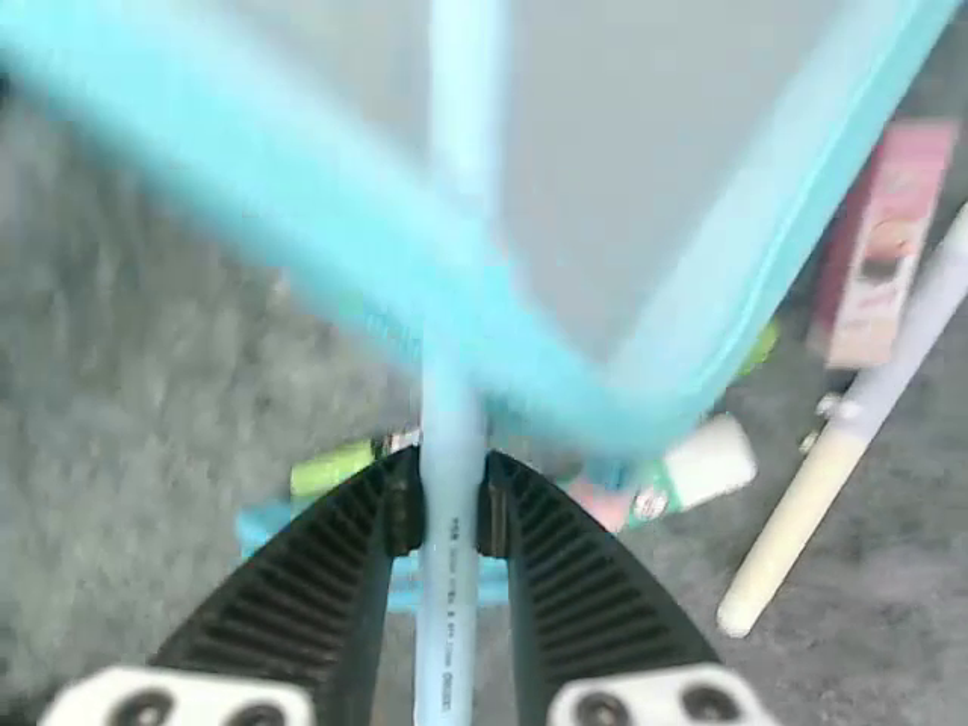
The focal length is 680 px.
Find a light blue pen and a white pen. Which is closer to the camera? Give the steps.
Light blue pen: at (451, 431), depth ≈ 12.9 cm
White pen: at (840, 456), depth ≈ 20.0 cm
Comparison: 12.9 < 20.0
Closer: light blue pen
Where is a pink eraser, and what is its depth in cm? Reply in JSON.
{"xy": [885, 227], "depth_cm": 17.5}
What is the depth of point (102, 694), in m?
0.072
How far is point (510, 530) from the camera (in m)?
0.117
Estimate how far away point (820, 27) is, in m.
0.172
